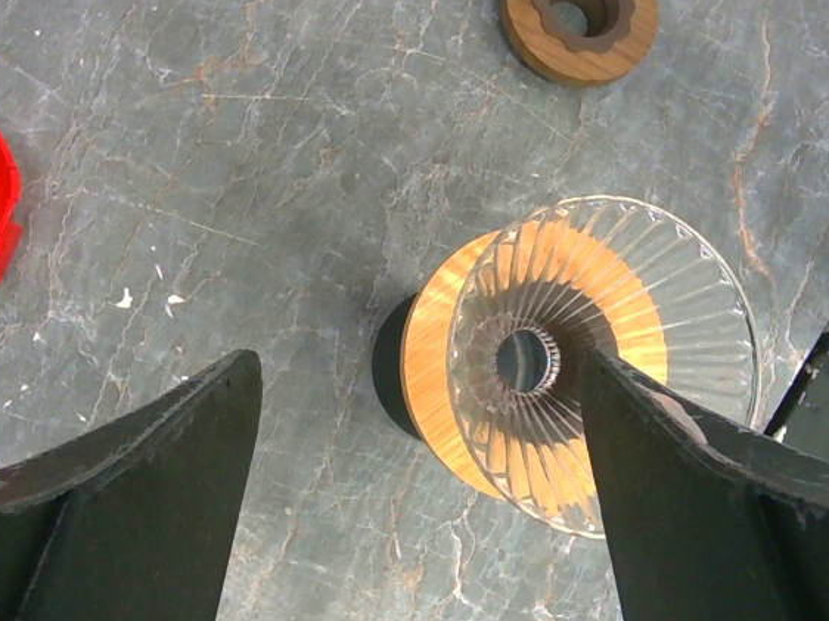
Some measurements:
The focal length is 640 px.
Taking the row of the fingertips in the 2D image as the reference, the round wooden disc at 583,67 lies above it.
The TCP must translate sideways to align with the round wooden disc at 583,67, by 10 cm right.
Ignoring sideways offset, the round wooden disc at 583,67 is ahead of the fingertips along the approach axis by 26 cm.
